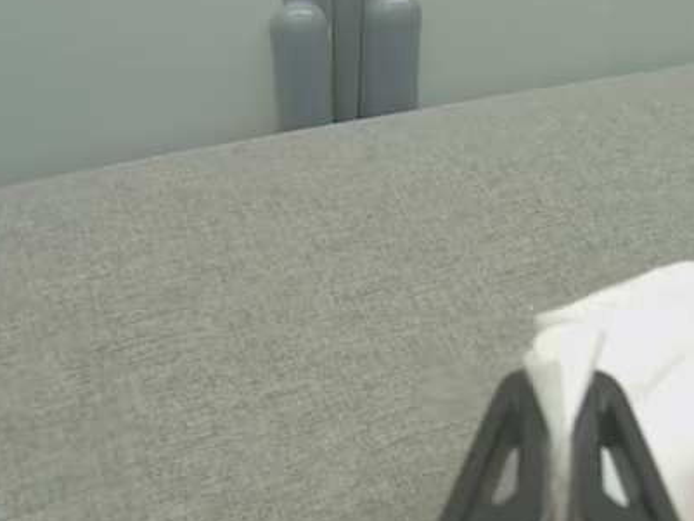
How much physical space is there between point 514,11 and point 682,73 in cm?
28.8

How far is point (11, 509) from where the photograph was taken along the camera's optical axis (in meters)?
0.232

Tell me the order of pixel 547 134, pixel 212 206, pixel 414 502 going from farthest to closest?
pixel 547 134
pixel 212 206
pixel 414 502

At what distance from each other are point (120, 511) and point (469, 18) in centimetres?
51.7

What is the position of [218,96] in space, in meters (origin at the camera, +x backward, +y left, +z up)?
(-0.640, 0.086, 0.115)

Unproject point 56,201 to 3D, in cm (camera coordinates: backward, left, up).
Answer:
(-32.2, 9.8, 1.9)

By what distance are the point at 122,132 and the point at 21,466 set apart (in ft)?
1.397

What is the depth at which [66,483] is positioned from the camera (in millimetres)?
237

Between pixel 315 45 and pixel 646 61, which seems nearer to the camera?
pixel 315 45

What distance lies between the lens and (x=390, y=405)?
0.250m

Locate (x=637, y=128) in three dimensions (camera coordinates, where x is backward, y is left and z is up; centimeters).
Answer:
(-35.3, -12.4, 5.8)

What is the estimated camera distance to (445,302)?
277mm

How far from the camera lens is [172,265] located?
0.958 ft

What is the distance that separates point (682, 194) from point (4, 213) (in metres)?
0.243

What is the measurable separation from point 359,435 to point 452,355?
0.132ft

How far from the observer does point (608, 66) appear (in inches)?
28.69

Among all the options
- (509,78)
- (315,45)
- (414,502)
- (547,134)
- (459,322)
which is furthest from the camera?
(509,78)

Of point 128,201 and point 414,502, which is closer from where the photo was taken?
point 414,502

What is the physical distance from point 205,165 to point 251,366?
0.350ft

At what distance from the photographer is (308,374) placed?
259 millimetres

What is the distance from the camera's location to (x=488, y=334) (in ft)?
0.877

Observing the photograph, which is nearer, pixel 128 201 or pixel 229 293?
pixel 229 293

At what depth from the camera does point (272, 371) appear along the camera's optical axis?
260mm
